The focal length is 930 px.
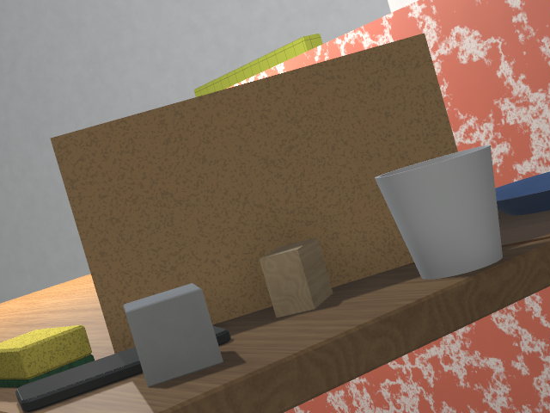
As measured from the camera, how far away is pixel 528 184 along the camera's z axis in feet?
3.01

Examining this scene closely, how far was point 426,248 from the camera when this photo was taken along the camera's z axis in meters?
0.63

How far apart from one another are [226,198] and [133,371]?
16.7cm

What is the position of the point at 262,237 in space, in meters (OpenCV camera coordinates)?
(-0.010, 0.024, 0.716)

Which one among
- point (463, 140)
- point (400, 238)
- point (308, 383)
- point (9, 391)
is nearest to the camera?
point (308, 383)

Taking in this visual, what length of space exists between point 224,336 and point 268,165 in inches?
6.05

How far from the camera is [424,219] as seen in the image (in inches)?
24.59

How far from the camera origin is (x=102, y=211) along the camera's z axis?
0.70 meters

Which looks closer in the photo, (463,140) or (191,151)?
(191,151)

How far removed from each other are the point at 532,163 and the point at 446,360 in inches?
15.85

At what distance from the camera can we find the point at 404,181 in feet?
2.04

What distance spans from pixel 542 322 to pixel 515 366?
0.10 m

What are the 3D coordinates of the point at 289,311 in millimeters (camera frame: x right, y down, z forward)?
(10, 74, 664)

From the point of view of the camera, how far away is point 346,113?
28.49 inches

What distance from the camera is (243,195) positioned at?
2.341 feet

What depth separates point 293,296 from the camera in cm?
66.2

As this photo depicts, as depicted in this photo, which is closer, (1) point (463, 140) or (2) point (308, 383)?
(2) point (308, 383)
